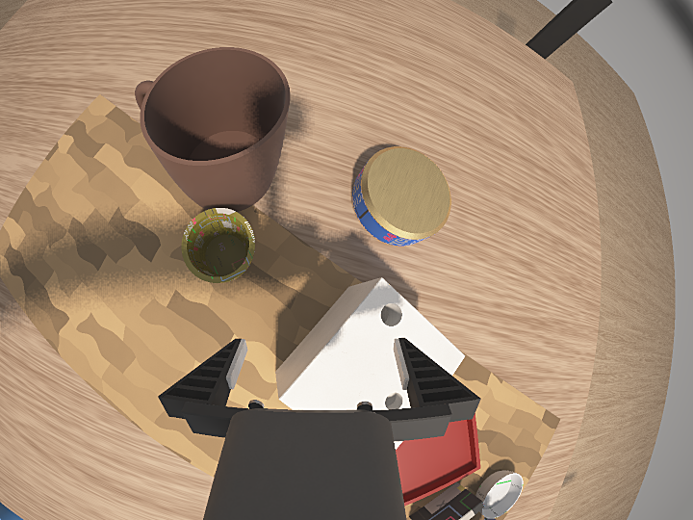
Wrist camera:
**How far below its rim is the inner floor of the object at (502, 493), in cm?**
1.7

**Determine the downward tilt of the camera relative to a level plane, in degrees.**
73

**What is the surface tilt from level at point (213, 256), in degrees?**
0

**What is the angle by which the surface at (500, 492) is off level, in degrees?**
1

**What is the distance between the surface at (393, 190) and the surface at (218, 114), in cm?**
16.0

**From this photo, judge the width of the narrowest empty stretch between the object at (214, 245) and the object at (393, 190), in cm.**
9.0

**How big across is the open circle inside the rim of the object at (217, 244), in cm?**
4.4

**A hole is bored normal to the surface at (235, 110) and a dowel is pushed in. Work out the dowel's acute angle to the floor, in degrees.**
4

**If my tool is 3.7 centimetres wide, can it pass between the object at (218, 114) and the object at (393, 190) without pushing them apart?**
yep

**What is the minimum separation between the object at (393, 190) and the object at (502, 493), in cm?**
27.4

